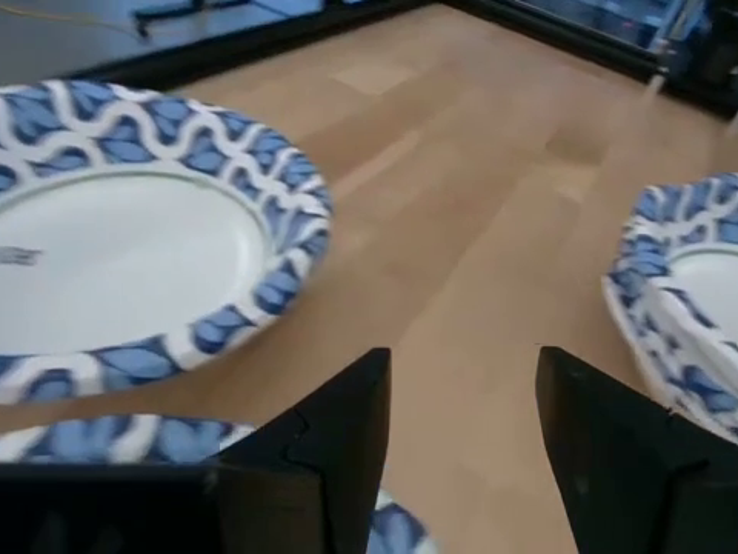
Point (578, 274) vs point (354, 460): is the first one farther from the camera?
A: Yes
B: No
A
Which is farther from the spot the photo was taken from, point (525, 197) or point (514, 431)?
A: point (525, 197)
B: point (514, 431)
A
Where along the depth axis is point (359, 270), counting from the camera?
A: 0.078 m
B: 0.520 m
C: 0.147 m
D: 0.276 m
D
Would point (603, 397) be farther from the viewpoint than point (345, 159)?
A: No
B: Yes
A
